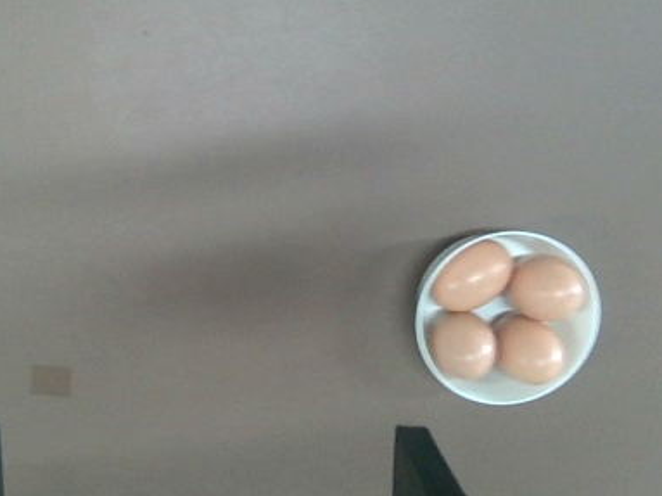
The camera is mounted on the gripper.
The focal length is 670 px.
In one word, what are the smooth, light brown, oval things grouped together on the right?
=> Eggs
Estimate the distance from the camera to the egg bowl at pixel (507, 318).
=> 48.6 cm
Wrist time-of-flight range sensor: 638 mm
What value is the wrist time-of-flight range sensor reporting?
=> The wrist time-of-flight range sensor is reporting 638 mm.
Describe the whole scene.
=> A round white bowl holding four light brown eggs sits on a plain greyish-brown surface, on the right side of the view. Soft shadows fall across the surface, and there is a small tan square patch at the lower left. A dark pointed shape, probably part of the gripper, pokes in from the bottom edge.
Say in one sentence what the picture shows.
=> The picture shows four brown eggs in a white bowl on a mostly empty greyish-brown surface, seen from above.
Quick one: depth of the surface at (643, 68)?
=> 47.7 cm
